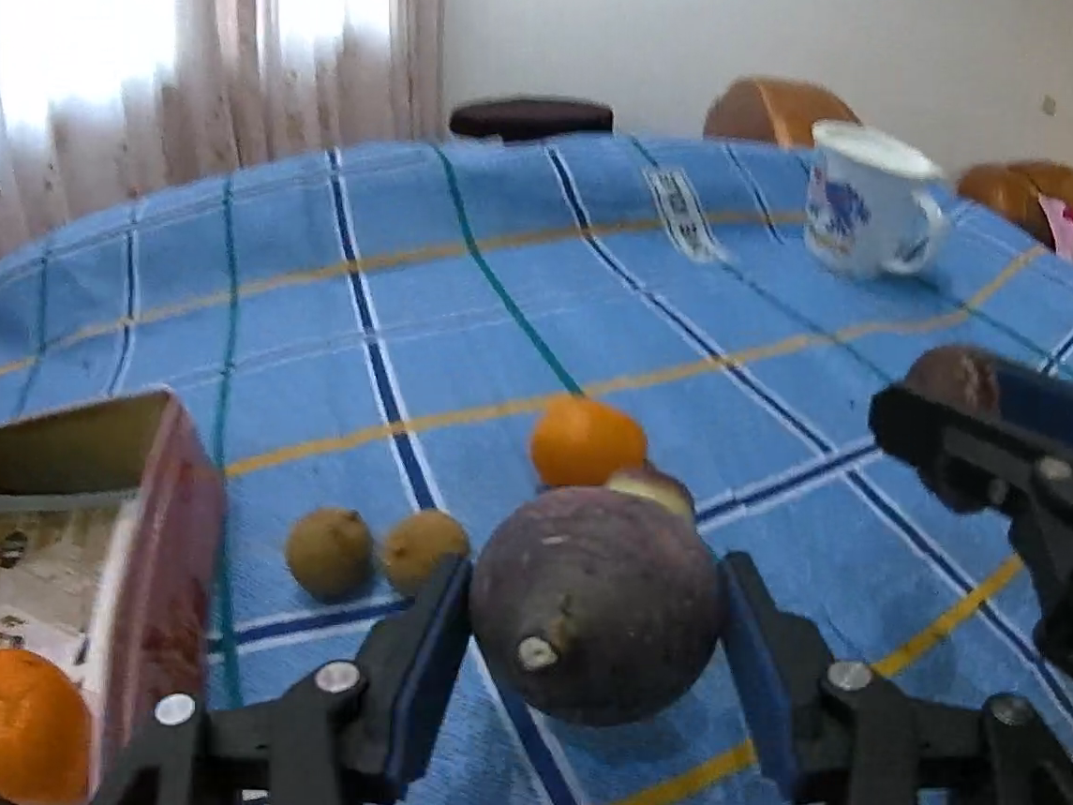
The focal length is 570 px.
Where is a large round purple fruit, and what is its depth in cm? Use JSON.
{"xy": [597, 605], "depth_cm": 9.2}
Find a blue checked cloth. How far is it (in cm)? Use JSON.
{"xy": [461, 343], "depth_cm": 27.1}
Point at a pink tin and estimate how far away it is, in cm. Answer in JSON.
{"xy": [171, 549], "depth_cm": 13.0}
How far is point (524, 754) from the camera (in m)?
0.128
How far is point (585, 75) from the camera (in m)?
2.136
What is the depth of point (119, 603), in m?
0.097
